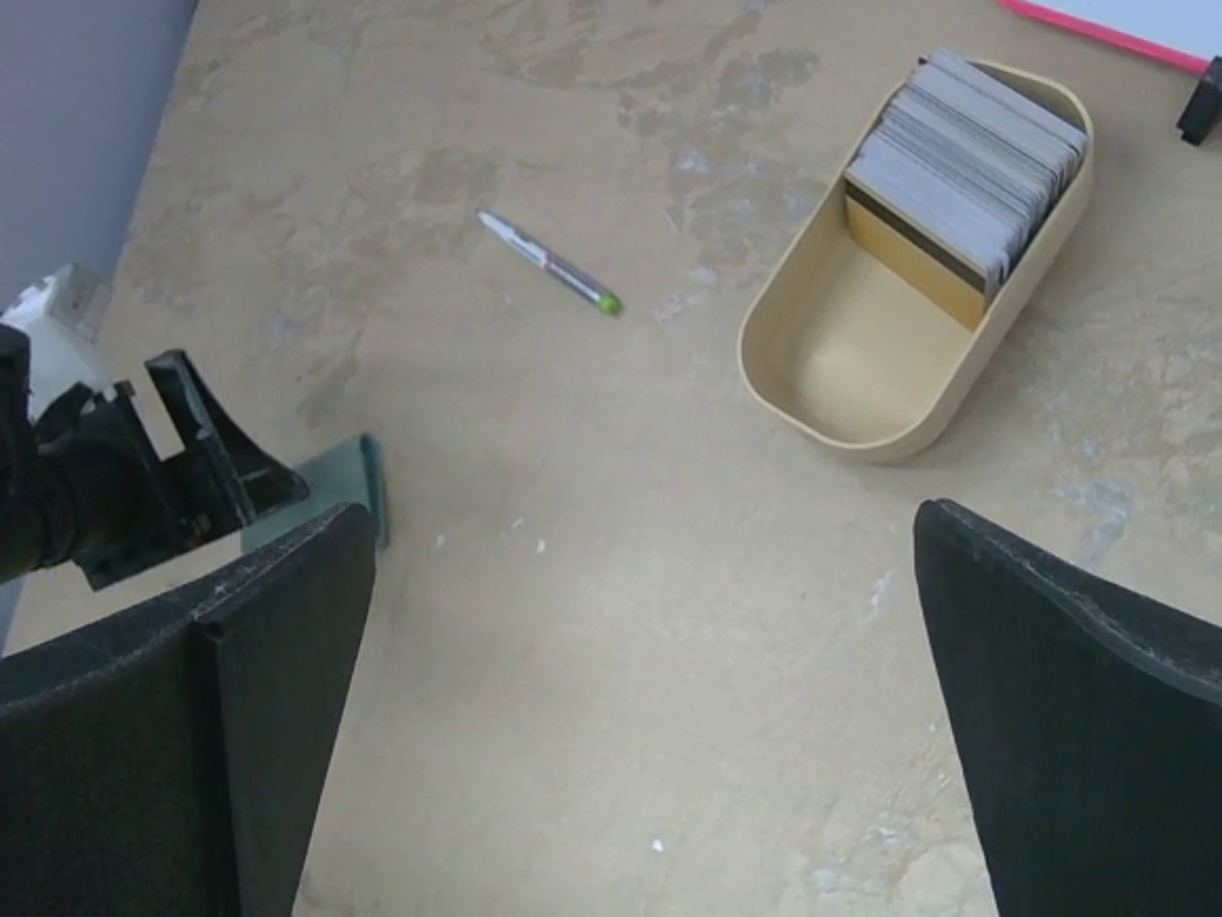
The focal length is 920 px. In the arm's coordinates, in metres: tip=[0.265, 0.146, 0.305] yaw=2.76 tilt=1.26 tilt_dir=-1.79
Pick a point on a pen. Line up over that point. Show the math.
Pen: pixel (576, 279)
Going straight down, the gripper lands at: (954, 654)
Gap right in the picture ≈ -0.187 m
Gap up in the picture ≈ 0.218 m
Picture right, in the arm's axes = (cos(yaw), sin(yaw)) = (cos(2.76), sin(2.76)) = (-0.928, 0.372)
Picture up, in the arm's axes = (-sin(yaw), cos(yaw)) = (-0.372, -0.928)
Move = gap right * picture right + gap up * picture up = -0.187 * (-0.928, 0.372) + 0.218 * (-0.372, -0.928) = (0.092, -0.272) m
New position = tip + move = (0.265, 0.146) + (0.092, -0.272) = (0.357, -0.126) m
Distance to move = sqrt(0.092^2 + (-0.272)^2) = 0.287 m
Lined up before moving (within 0.02 m)? 0.287 >= 0.02, so no
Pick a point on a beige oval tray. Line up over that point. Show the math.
Beige oval tray: pixel (860, 359)
Going straight down, the gripper lands at: (954, 654)
Gap right in the picture ≈ -0.027 m
Gap up in the picture ≈ 0.141 m
Picture right, in the arm's axes = (cos(yaw), sin(yaw)) = (cos(2.76), sin(2.76)) = (-0.928, 0.372)
Picture up, in the arm's axes = (-sin(yaw), cos(yaw)) = (-0.372, -0.928)
Move = gap right * picture right + gap up * picture up = -0.027 * (-0.928, 0.372) + 0.141 * (-0.372, -0.928) = (-0.027, -0.141) m
New position = tip + move = (0.265, 0.146) + (-0.027, -0.141) = (0.238, 0.005) m
Distance to move = sqrt((-0.027)^2 + (-0.141)^2) = 0.144 m
Lined up before moving (within 0.02 m)? 0.144 >= 0.02, so no
